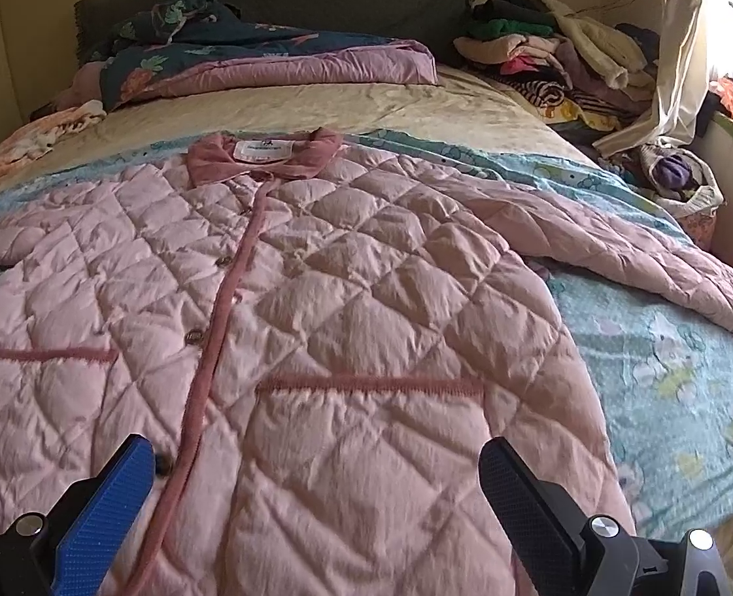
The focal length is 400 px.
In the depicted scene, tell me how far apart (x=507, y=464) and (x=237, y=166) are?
52.7cm

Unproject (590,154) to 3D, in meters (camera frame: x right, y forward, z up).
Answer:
(1.020, 1.521, 0.654)

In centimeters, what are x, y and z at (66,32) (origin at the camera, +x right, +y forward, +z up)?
(-180.7, 158.5, 177.8)

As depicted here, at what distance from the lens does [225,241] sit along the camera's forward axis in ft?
1.229

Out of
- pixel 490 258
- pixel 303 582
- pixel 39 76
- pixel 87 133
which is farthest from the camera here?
pixel 39 76

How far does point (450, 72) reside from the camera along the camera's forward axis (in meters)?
1.515

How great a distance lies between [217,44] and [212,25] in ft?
0.468

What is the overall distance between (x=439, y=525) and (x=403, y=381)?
0.096 metres

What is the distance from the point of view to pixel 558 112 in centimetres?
147.9

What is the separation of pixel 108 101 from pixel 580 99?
1.954 metres

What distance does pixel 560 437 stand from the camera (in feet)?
0.710

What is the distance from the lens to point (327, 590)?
0.483ft

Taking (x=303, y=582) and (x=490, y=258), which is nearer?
(x=303, y=582)

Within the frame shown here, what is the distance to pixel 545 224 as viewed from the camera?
39.2cm

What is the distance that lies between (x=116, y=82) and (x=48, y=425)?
1.507 metres

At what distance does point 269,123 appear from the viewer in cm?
82.0

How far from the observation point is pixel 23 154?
31.58 inches

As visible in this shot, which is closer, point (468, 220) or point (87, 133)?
point (468, 220)

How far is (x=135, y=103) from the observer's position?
1.202m

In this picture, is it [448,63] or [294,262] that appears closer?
[294,262]

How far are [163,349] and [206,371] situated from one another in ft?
0.130

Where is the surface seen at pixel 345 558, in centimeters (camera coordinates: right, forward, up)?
(-0.7, 16.0, -12.1)

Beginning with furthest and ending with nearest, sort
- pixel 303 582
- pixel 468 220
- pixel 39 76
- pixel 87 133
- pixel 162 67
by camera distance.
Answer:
pixel 39 76 → pixel 162 67 → pixel 87 133 → pixel 468 220 → pixel 303 582
